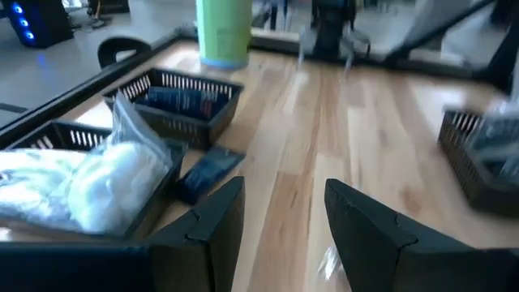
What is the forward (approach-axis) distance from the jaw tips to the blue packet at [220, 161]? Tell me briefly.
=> 0.187 m in the pointing direction.
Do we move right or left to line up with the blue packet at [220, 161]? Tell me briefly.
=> Left!
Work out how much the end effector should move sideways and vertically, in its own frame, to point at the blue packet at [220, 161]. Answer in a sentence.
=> Move the gripper 0.058 m to the left and 0.063 m down.
